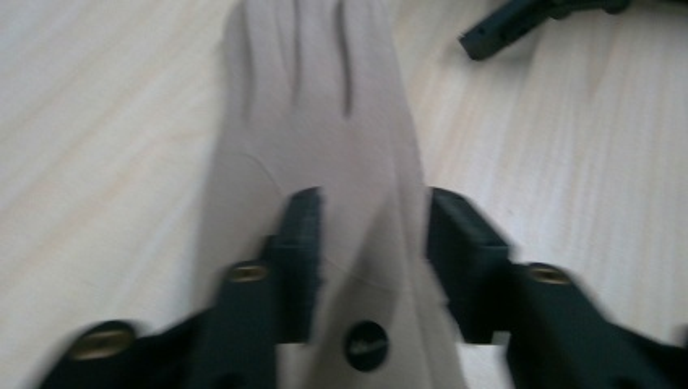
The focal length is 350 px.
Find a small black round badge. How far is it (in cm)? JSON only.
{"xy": [365, 344], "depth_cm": 12.1}
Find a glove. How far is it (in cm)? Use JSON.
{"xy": [325, 106], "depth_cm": 18.0}
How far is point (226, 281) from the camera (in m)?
0.07
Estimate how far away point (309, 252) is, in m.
0.08
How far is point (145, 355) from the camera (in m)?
0.06
